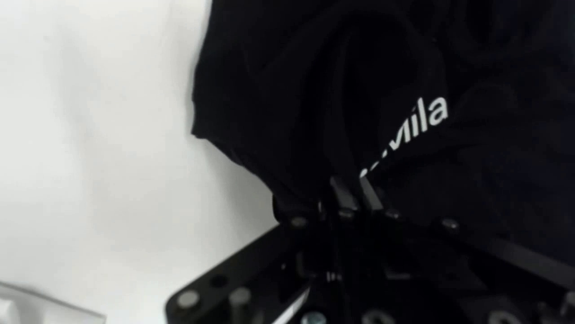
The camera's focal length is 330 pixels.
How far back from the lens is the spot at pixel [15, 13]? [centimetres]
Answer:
Looks like 20.4 cm.
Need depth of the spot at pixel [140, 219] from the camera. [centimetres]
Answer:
Close to 25.9 cm.
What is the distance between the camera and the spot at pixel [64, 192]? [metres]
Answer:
I'd estimate 0.246 m.
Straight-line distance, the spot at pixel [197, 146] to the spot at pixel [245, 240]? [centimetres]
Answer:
I get 8.8 cm.
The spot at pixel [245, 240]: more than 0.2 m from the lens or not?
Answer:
Yes
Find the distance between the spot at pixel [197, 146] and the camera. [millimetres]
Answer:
Looks like 242 mm.
